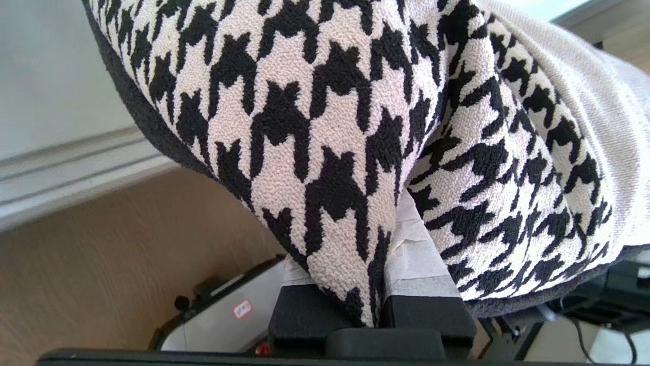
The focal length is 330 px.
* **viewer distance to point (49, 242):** 62.0 centimetres
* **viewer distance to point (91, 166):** 63.5 centimetres
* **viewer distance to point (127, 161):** 67.6 centimetres
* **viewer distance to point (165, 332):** 63.1 centimetres
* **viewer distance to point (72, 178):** 61.4 centimetres
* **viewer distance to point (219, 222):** 83.5 centimetres
